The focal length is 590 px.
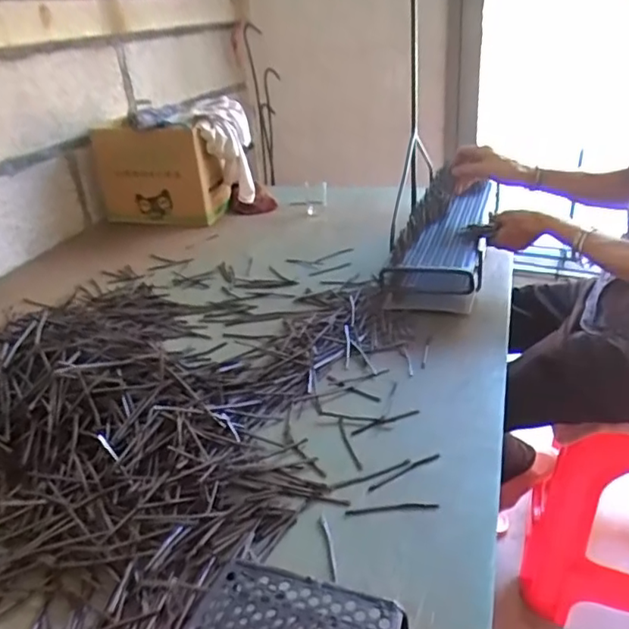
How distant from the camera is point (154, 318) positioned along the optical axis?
3.440 feet

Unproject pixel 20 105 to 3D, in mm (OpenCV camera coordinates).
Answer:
(-673, -478, 1351)

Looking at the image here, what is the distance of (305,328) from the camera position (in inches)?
38.21

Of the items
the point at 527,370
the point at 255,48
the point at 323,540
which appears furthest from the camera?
the point at 255,48

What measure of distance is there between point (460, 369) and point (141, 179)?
1015mm

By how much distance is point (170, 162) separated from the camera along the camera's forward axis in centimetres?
143.5

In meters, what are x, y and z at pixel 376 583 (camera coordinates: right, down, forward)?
(0.056, 0.243, 0.532)

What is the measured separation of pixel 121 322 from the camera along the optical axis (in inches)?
38.73

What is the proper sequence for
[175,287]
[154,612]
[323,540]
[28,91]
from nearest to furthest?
[154,612], [323,540], [175,287], [28,91]

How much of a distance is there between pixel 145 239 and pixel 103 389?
0.849 meters

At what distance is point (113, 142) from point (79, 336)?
0.799 meters

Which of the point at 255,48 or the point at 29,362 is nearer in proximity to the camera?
the point at 29,362

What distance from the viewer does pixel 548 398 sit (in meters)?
0.928

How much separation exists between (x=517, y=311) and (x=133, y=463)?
2.788 ft

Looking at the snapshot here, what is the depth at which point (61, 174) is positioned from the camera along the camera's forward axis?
147.6cm

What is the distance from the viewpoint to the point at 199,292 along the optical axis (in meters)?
1.151

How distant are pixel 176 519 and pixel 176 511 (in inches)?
1.00

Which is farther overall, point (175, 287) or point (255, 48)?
point (255, 48)

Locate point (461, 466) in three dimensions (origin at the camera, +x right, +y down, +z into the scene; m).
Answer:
(0.165, 0.171, 0.665)

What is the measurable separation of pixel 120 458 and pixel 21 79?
1061 millimetres

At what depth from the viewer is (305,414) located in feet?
2.547

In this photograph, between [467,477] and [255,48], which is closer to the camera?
[467,477]

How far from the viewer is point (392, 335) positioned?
944mm
